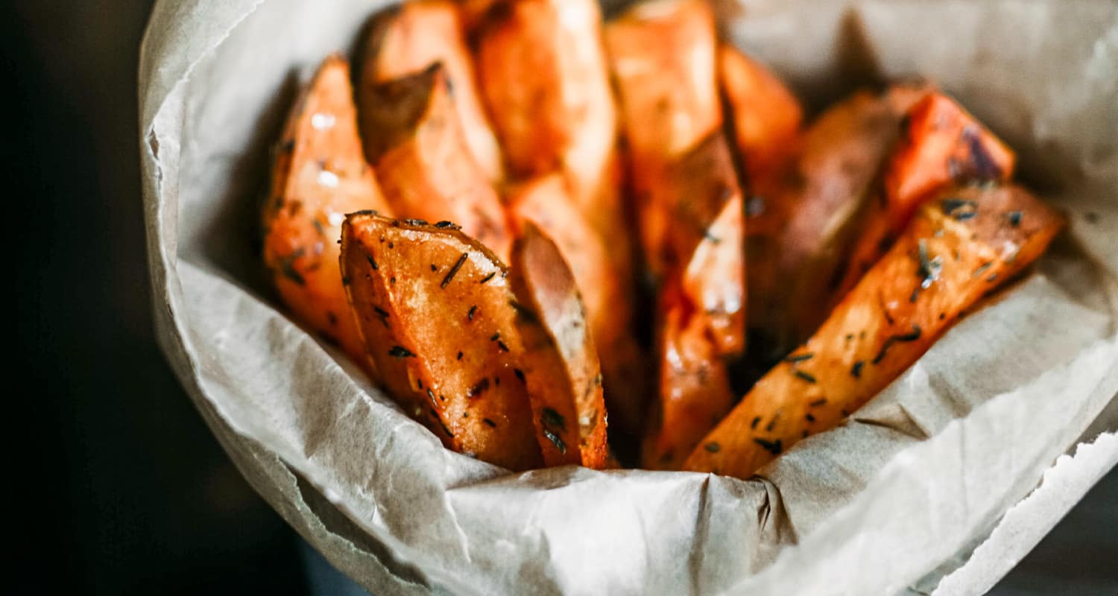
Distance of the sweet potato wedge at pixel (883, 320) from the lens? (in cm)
17.4 cm
